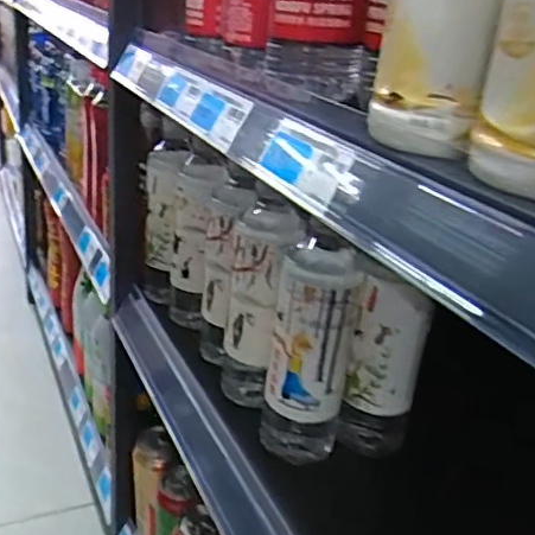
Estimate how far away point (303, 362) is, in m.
0.513
